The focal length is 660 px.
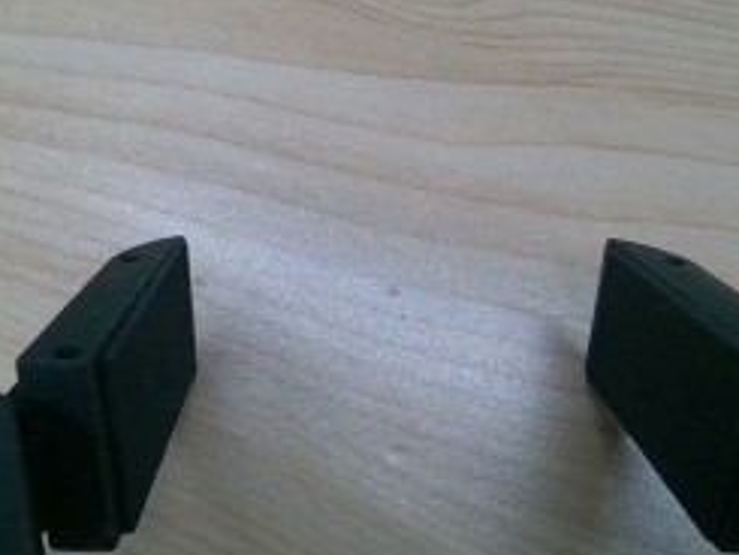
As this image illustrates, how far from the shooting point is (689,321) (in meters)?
0.075

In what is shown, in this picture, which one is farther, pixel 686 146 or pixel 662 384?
pixel 686 146

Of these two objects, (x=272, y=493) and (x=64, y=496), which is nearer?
(x=64, y=496)

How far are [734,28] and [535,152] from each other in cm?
6.1

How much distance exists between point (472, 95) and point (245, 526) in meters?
0.092

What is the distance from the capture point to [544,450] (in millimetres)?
102

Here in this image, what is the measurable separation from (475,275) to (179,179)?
2.25 inches

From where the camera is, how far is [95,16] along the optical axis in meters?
0.140

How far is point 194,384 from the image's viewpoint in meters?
0.104

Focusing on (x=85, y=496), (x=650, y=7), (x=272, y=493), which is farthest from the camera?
(x=650, y=7)

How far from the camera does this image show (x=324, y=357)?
0.107 m

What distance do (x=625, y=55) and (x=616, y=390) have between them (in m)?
0.081

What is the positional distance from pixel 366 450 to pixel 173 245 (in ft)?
0.139

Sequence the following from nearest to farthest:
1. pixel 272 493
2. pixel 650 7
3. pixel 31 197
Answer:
pixel 272 493 → pixel 31 197 → pixel 650 7

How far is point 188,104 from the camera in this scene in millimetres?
130

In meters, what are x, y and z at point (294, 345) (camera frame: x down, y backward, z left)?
(0.011, -0.108, 0.012)

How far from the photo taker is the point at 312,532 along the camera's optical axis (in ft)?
0.312

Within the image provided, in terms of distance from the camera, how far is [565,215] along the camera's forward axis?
12.2 cm

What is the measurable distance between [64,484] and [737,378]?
6.9cm

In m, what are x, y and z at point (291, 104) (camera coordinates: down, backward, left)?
(-0.035, -0.131, 0.016)

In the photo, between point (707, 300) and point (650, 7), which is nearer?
point (707, 300)

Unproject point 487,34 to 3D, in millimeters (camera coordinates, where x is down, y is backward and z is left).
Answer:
(-53, -143, -25)

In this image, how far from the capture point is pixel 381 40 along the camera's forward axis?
0.140 m
